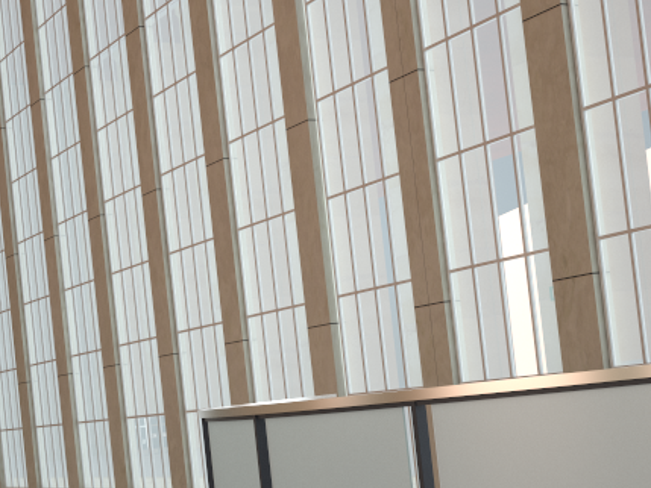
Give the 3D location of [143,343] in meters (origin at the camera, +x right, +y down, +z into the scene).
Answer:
(-4.04, 2.23, 30.07)

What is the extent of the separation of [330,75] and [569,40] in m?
6.16

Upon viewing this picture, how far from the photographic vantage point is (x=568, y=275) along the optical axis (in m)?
17.4

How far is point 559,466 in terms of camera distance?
886 cm

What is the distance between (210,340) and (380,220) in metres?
6.84

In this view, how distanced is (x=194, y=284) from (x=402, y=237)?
773 cm

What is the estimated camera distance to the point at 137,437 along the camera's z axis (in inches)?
1206

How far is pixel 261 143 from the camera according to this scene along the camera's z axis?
2487 centimetres

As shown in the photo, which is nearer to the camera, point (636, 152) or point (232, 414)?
point (232, 414)

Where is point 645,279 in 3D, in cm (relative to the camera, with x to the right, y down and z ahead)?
(395, 44, 1637)

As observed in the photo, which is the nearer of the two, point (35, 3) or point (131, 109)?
point (131, 109)

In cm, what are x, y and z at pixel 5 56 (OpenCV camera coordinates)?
(-864, -504, 3727)

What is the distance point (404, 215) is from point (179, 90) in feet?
28.6

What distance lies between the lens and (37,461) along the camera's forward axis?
36556 millimetres

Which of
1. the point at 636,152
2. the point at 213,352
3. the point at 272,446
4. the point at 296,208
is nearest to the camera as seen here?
the point at 272,446

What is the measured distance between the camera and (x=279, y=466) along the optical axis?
11476mm

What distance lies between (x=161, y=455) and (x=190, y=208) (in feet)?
18.7

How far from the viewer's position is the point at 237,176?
84.5 ft

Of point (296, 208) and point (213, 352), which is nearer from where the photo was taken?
point (296, 208)

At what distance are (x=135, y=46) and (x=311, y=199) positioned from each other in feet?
26.4

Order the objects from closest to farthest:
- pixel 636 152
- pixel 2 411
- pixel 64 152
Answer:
1. pixel 636 152
2. pixel 64 152
3. pixel 2 411

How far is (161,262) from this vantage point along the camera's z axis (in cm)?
2863

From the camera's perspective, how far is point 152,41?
2889cm
